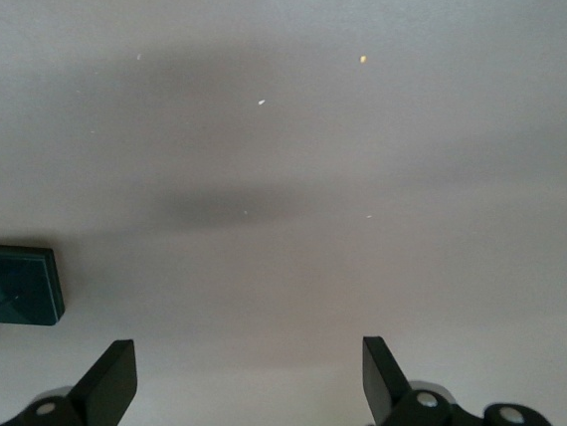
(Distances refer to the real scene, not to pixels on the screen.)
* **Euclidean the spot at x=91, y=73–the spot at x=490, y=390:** 51.9 cm
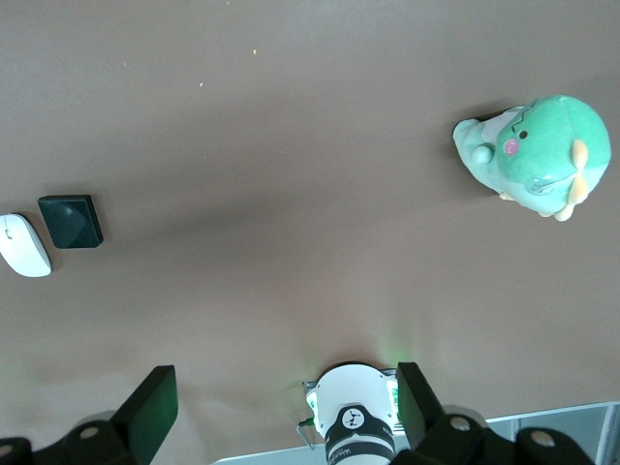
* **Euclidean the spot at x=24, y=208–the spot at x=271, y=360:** 48.6 cm
